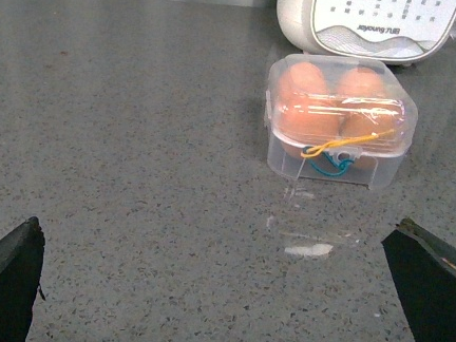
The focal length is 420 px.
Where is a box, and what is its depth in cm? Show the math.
Location: (340, 120)
Opposite edges: (266, 111), (414, 129)
Size in pixels = sqrt((414 - 266)^2 + (129 - 111)^2) = 149 px
Physical size ≈ 10.4 cm
Distance from the camera = focal length * physical size / size in pixels = 420 * 10.4 / 149 = 29.3 cm
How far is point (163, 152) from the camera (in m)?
0.343
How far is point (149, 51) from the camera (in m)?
0.537
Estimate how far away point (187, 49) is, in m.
0.550
